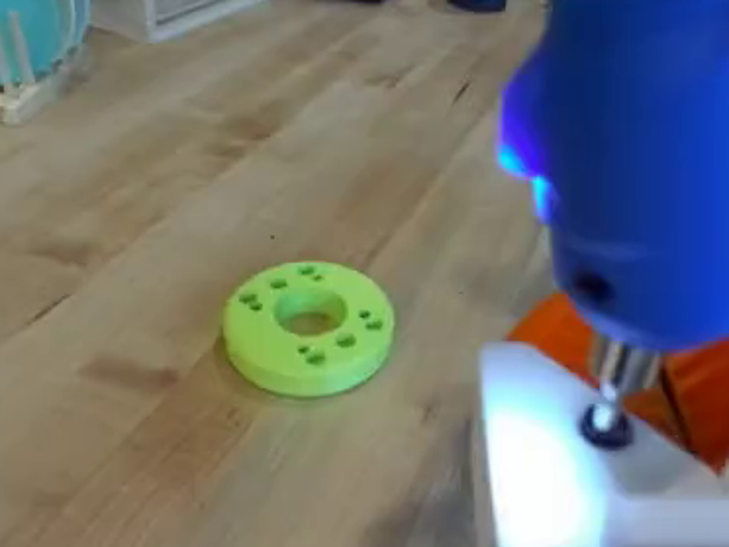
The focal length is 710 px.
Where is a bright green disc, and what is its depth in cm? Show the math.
Location: (308, 314)
Edge pixels: (224, 330), (392, 330)
Apparent span = 392 - 224 = 168 px
Real span ≈ 8.5 cm
Depth = focal length · real span / apparent span = 710 · 8.5 / 168 = 35.9 cm
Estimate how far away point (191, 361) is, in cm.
36.5
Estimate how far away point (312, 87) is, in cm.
63.9
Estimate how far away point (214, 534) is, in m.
0.294
